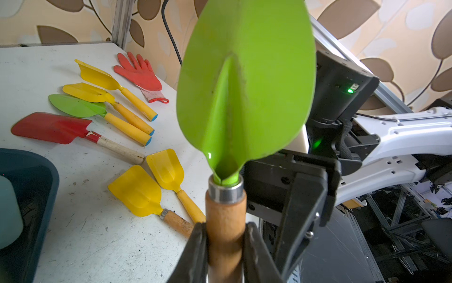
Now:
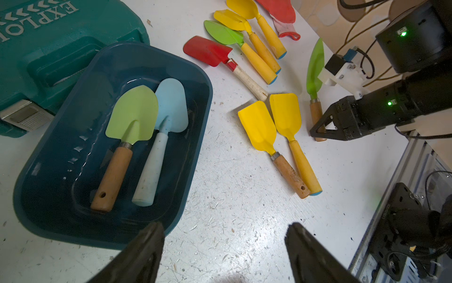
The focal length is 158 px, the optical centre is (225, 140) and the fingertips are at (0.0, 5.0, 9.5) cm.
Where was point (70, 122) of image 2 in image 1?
out of view
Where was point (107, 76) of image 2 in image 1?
out of view
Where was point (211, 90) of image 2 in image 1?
[56, 172]
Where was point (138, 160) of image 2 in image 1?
out of view
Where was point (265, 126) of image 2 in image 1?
[147, 187]
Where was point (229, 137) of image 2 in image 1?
[102, 217]
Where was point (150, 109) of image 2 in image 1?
out of view
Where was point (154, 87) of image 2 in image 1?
out of view
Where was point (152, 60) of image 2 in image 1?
out of view
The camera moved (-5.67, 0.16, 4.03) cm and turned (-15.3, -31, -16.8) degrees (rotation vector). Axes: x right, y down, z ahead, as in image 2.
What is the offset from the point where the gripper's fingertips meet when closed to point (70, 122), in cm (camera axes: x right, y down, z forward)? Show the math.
Same point in image 1: out of view, so can't triangulate
Depth by eye ≈ 19.2 cm
Right of the camera ≈ -19.0 cm
Down from the camera ≈ -2.2 cm
Offset = (right, down, depth) - fingertips = (-19.0, -2.2, 19.2) - (0.0, 5.0, 9.5) = (-19.0, -7.2, 9.7) cm
If I closed now, would that point be between the fingertips? no
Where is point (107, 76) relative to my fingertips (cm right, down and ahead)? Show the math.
Same point in image 1: out of view, so can't triangulate
Depth by eye ≈ 23.2 cm
Right of the camera ≈ -17.4 cm
Down from the camera ≈ -8.9 cm
Offset = (right, down, depth) - fingertips = (-17.4, -8.9, 23.2) - (0.0, 5.0, 9.5) = (-17.4, -13.9, 13.7) cm
If I closed now, would that point be between the fingertips? no
